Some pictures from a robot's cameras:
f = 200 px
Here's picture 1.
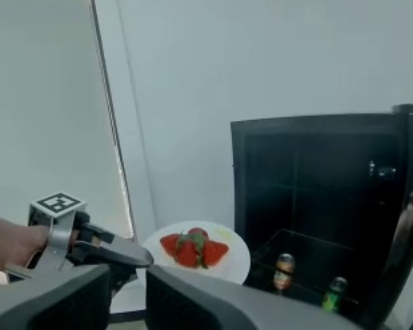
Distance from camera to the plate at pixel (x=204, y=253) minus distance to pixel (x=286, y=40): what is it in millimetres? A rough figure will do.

-845

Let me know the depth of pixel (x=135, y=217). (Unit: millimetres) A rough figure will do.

889

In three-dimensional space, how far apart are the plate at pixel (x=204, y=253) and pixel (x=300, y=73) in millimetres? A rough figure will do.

1217

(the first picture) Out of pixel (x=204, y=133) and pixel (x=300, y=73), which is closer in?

pixel (x=204, y=133)

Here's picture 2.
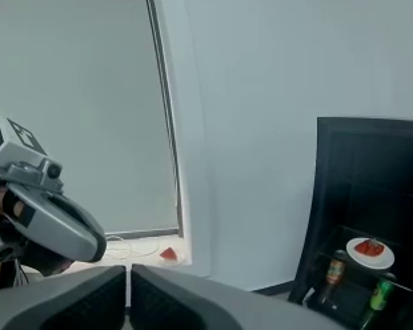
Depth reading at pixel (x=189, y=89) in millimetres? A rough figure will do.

564

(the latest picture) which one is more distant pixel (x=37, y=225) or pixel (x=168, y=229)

pixel (x=168, y=229)

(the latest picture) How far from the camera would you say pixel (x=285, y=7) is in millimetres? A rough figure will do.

547

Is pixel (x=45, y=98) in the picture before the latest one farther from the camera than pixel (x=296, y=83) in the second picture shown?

Yep.

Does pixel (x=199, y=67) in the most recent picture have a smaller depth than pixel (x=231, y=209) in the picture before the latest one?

Yep.

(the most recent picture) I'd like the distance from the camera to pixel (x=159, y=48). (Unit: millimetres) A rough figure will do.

513

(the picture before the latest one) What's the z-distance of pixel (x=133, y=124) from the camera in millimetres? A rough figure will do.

834

